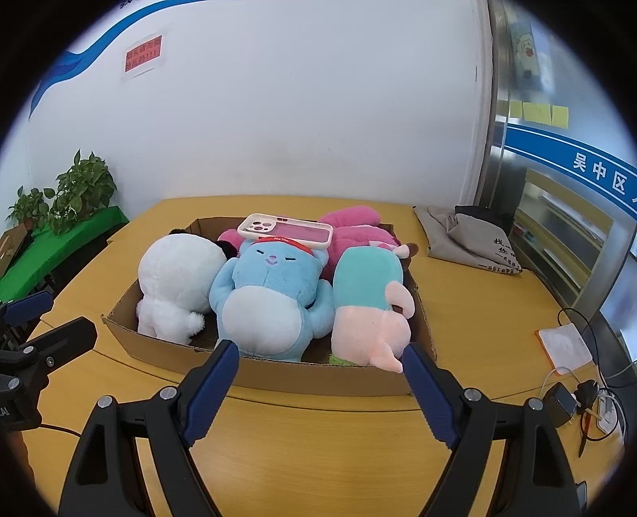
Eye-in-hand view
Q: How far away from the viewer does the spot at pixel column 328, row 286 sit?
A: 347 millimeters
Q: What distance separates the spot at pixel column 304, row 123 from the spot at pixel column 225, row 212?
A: 420 millimeters
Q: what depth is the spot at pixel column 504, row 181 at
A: 712 millimeters
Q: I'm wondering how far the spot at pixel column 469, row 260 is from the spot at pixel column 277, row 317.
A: 524 millimeters
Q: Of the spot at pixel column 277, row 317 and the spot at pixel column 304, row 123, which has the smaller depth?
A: the spot at pixel column 277, row 317
